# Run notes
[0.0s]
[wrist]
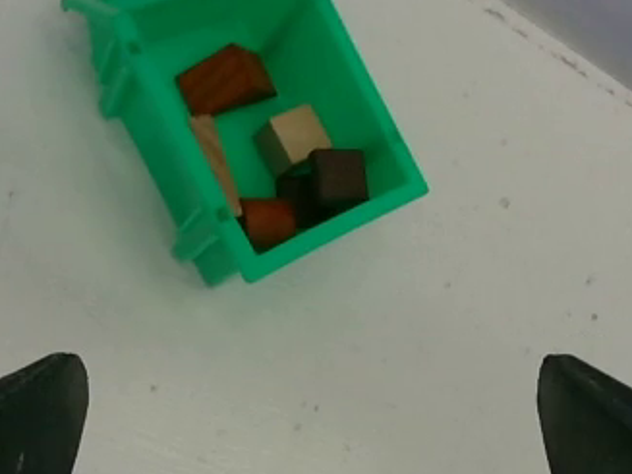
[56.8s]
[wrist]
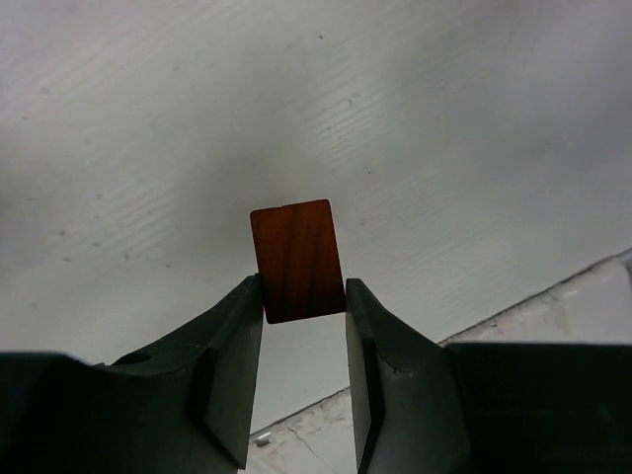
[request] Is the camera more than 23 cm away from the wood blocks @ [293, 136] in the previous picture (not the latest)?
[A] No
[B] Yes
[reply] [B] Yes
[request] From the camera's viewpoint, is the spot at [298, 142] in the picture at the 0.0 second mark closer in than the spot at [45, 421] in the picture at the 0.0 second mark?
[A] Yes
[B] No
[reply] [B] No
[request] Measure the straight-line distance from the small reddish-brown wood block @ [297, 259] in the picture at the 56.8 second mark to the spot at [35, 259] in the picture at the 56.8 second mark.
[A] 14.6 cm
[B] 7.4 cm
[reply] [A] 14.6 cm
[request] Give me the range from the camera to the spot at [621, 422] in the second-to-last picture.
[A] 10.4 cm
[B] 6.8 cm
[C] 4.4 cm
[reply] [A] 10.4 cm
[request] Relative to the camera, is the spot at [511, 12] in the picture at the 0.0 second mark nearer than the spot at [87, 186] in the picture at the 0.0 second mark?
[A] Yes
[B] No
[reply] [B] No
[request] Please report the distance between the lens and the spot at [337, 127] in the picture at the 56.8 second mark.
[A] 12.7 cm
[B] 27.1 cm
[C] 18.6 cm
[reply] [C] 18.6 cm
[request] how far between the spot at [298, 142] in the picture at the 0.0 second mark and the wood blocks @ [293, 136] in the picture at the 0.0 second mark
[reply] 0.5 cm
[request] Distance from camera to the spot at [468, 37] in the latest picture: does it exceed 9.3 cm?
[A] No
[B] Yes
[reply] [B] Yes
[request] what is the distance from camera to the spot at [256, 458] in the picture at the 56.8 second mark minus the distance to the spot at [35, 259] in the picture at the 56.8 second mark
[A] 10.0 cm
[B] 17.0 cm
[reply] [A] 10.0 cm
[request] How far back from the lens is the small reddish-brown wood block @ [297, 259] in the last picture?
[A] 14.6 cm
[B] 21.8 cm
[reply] [A] 14.6 cm
